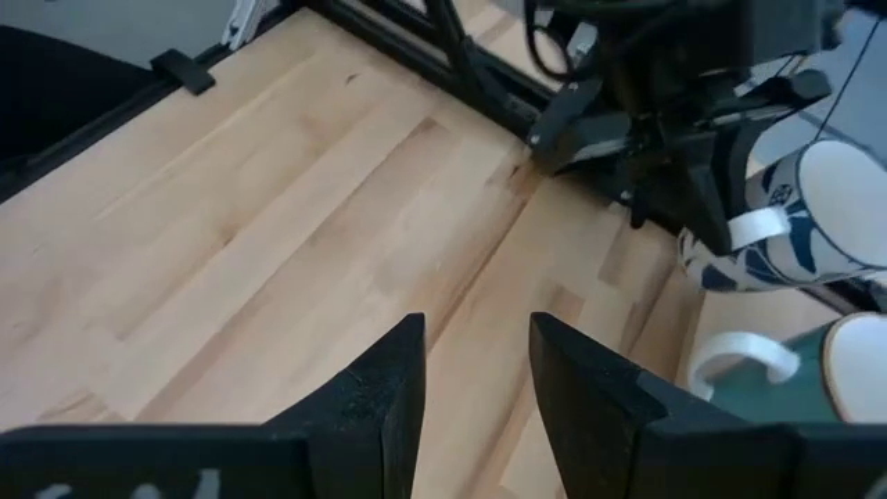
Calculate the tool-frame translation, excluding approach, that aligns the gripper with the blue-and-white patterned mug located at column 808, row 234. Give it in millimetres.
Right by 201 millimetres; down by 25 millimetres
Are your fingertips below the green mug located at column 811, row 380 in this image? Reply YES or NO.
NO
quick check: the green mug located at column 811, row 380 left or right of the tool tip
Right
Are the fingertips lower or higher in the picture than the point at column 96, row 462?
Higher
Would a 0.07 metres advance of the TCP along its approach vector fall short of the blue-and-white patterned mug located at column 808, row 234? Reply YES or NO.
YES
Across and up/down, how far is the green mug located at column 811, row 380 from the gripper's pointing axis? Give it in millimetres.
Right by 187 millimetres; down by 92 millimetres
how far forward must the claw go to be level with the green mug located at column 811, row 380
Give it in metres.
Approx. 0.10 metres
